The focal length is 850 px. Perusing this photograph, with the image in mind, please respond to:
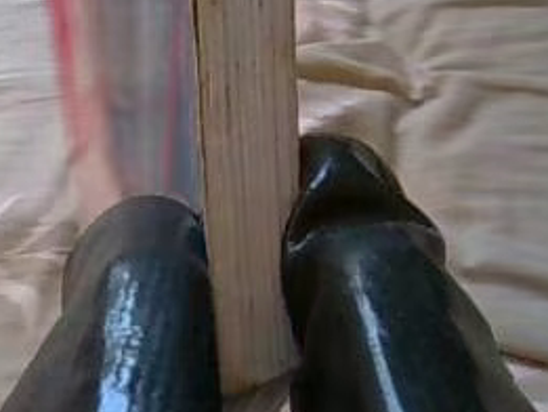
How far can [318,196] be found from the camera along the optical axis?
0.259 ft

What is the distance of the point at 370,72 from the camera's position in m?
0.519

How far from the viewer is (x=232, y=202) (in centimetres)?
7.6

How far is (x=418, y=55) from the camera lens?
1.735 feet

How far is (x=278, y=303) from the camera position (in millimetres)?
78

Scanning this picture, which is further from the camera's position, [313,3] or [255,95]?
[313,3]

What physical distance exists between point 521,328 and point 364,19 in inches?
9.39

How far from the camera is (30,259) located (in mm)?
433

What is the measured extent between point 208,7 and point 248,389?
35 mm

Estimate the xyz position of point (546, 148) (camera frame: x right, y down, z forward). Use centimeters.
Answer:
(14.9, -3.1, 47.6)

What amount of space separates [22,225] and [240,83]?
395mm

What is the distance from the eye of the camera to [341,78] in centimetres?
51.4

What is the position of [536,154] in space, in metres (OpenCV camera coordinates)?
(0.143, -0.027, 0.473)

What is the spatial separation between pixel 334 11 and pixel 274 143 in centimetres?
49.0

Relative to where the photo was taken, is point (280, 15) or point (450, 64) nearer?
point (280, 15)

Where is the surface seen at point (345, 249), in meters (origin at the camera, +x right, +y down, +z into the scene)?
(0.006, 0.004, 0.073)

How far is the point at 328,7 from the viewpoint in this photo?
55.5 centimetres

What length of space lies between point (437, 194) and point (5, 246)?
0.234 m

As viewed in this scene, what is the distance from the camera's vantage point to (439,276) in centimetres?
7.3

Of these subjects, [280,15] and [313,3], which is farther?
[313,3]

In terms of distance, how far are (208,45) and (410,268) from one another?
2.6 centimetres
